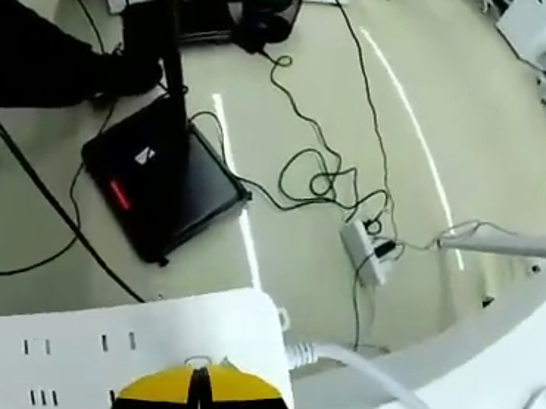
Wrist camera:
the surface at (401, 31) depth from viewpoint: 1.498 m
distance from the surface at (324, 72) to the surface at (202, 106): 0.544 m
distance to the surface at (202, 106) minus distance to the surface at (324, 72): -0.169 m
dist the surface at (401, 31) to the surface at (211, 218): 1.555 m
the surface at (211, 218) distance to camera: 0.859 m
